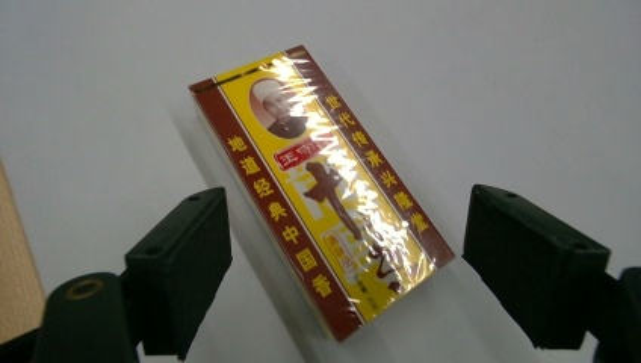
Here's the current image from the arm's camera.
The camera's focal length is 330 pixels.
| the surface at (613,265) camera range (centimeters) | 17.7 |
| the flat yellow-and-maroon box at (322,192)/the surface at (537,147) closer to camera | flat yellow-and-maroon box at (322,192) |
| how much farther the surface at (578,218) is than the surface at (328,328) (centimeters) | 6.9 |
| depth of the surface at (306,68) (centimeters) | 15.4 |
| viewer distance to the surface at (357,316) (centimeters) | 11.6 |
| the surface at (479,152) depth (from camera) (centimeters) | 18.7 |
